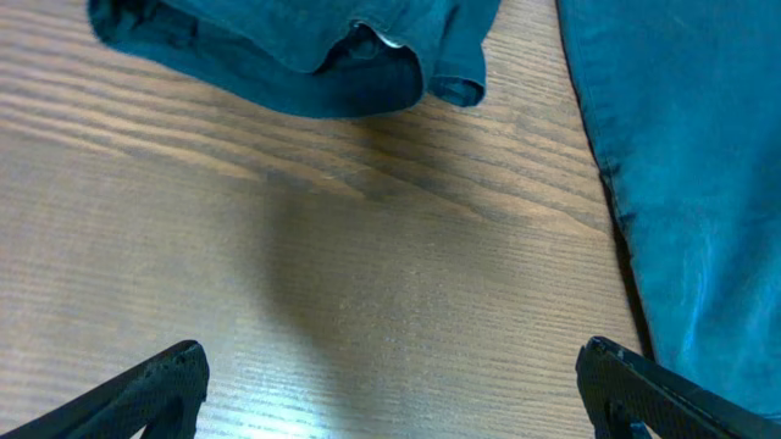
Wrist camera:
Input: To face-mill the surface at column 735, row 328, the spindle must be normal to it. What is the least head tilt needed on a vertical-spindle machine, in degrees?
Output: 3
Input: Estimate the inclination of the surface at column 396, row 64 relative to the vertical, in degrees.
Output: 49
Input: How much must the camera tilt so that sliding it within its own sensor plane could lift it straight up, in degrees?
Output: 74
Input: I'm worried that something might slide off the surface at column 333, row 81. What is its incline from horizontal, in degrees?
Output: 3
